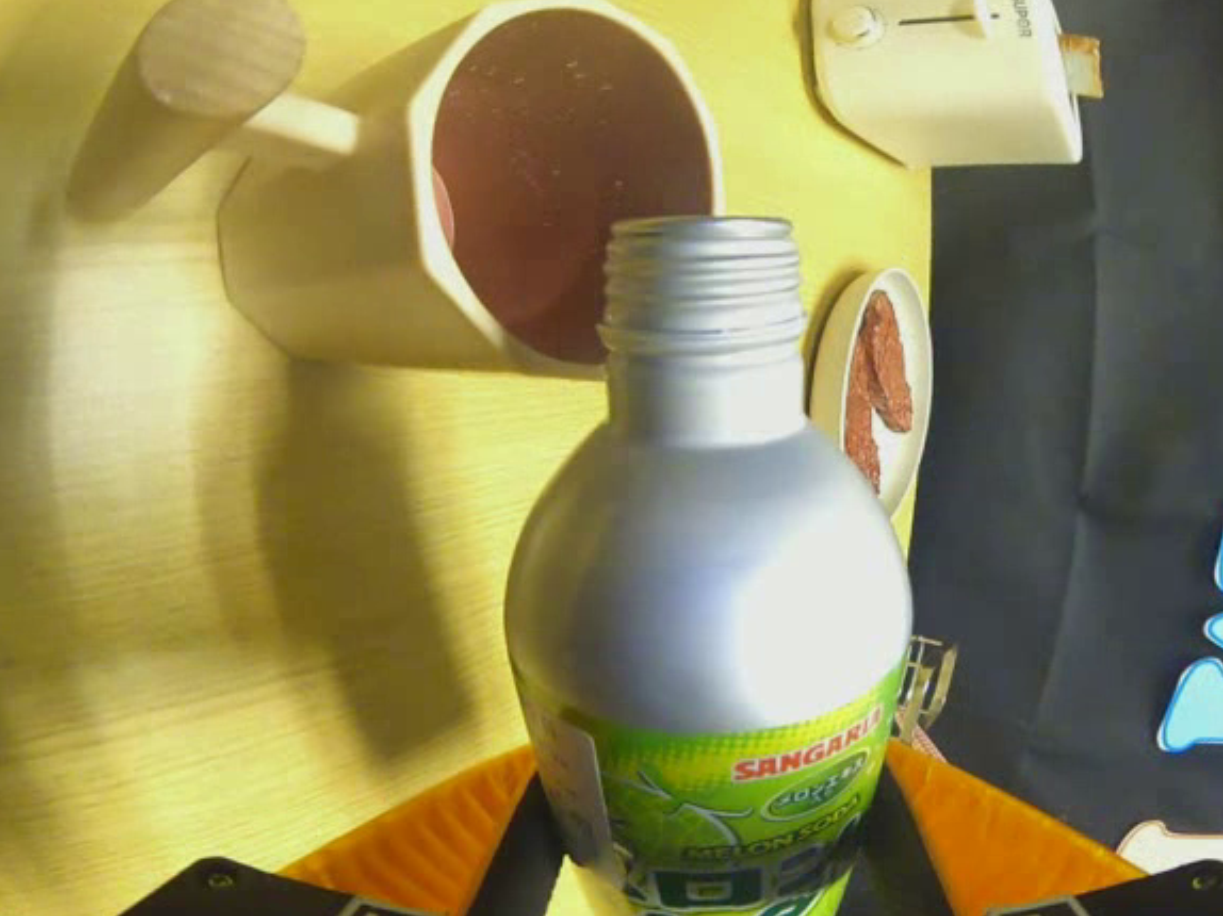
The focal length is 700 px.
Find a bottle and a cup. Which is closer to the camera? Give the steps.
Bottle: at (710, 603), depth: about 8.2 cm
Cup: at (501, 199), depth: about 16.8 cm
Comparison: 8.2 < 16.8
Closer: bottle
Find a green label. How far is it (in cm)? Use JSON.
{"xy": [710, 816], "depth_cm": 9.1}
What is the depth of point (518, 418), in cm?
24.1
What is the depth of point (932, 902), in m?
0.08
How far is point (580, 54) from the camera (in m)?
0.13
